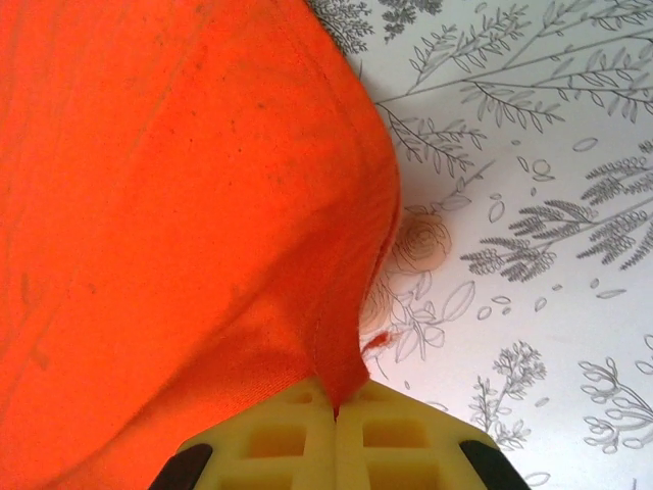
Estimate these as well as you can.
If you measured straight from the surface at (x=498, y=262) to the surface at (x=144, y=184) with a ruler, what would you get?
0.207m or so.
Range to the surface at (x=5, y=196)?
The depth is 0.311m.
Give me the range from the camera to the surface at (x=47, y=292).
0.292m.
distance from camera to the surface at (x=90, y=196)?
0.269m, roughly.
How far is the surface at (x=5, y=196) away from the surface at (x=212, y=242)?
It's about 0.212m.
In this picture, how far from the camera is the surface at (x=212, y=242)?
That's 0.226m.
